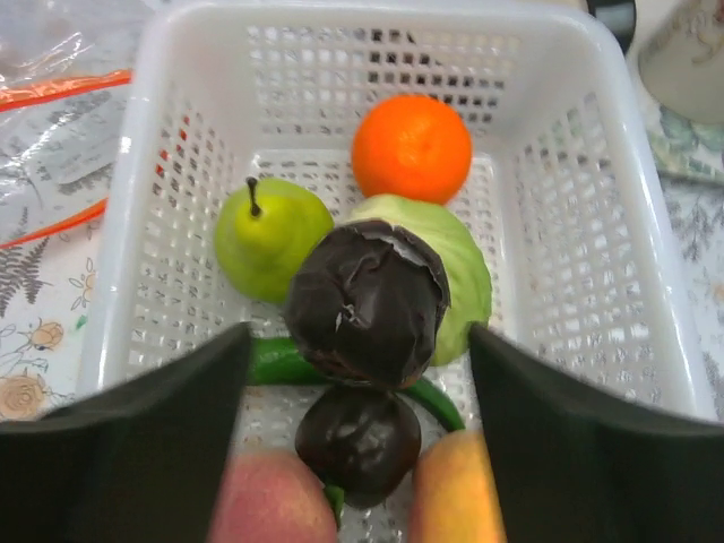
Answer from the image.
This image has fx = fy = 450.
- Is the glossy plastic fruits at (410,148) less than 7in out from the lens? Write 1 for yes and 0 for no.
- 0
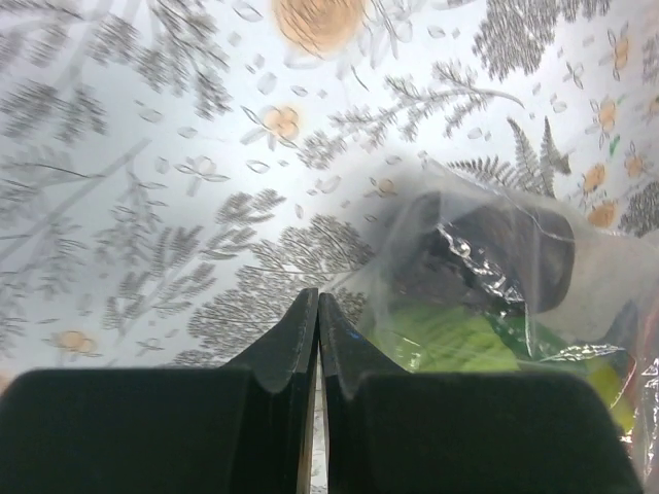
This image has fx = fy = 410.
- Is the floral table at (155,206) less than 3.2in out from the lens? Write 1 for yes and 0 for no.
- 0
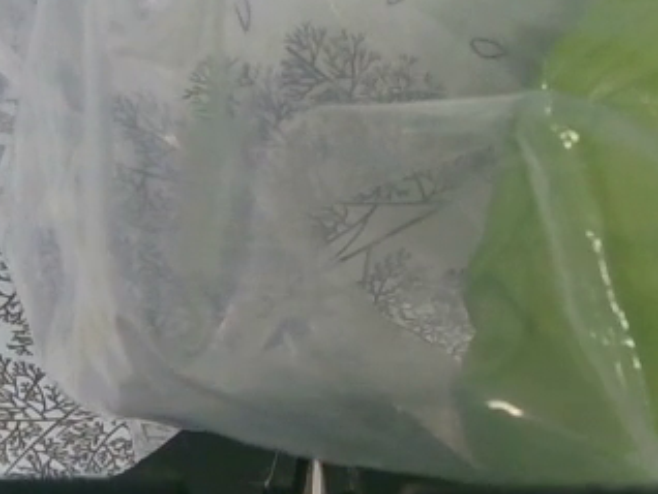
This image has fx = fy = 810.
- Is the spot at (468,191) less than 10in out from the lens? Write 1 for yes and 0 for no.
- 1
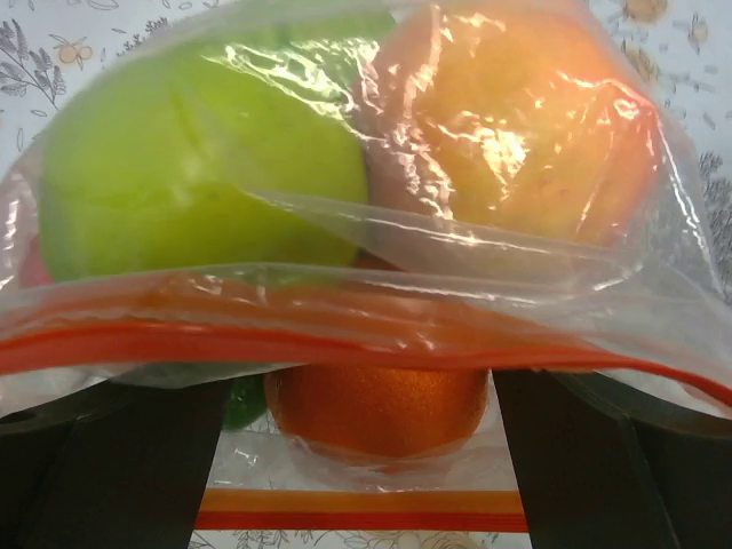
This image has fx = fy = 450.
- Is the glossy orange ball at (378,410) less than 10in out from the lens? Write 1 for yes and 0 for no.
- 1
